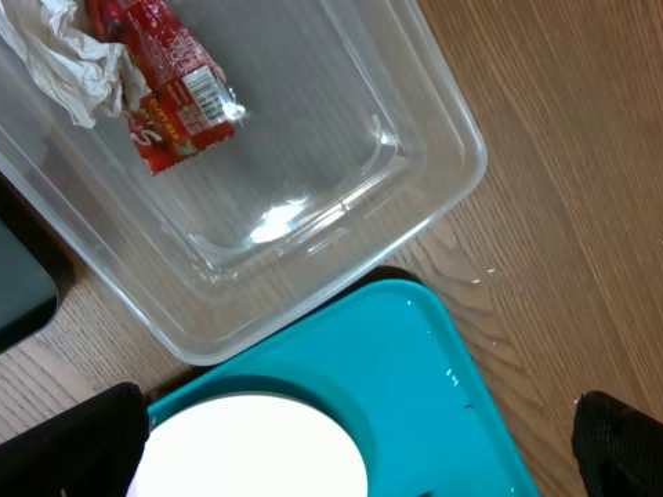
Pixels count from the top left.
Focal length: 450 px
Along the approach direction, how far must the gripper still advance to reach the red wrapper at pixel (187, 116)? 20.3 cm
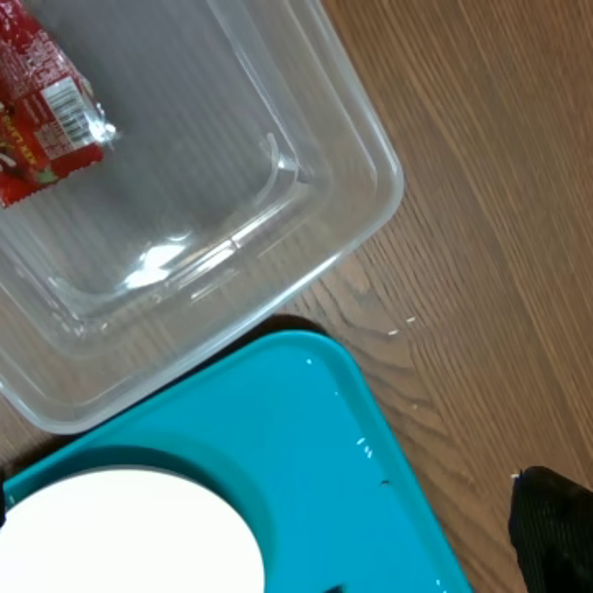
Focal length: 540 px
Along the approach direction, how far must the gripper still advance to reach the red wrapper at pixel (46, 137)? 19.8 cm
